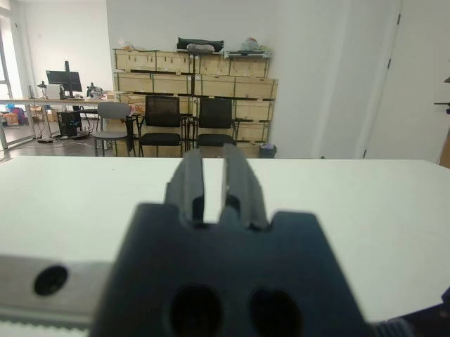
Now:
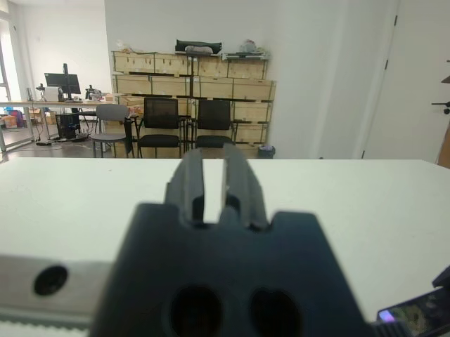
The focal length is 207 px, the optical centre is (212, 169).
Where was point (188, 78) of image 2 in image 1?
[189, 77]
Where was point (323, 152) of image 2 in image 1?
[325, 151]
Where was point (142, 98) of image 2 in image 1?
[143, 96]
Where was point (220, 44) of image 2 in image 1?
[222, 42]
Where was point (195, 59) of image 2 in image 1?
[196, 57]
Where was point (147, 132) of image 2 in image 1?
[148, 130]
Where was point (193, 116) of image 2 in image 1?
[194, 115]
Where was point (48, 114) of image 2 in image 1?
[49, 111]
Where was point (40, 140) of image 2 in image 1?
[41, 138]
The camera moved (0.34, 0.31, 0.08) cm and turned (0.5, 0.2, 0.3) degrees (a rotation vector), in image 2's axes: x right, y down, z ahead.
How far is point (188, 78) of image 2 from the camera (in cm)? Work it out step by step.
Match in image 1: (189, 77)
Lens distortion: small
Without the rotation = (189, 77) rotated by (-0.5, -0.2, -0.3) degrees = (188, 79)
Disparity in y = 79 - 78 = 1 px, too small to triangulate
Depth by eye ≈ 279.2 cm
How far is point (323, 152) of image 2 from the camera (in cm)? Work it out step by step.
Match in image 1: (325, 151)
Lens distortion: small
Without the rotation = (325, 151) rotated by (-0.5, -0.2, -0.3) degrees = (324, 152)
Disparity in x = 324 - 323 = 1 px, too small to triangulate
Depth by eye ≈ 253.8 cm
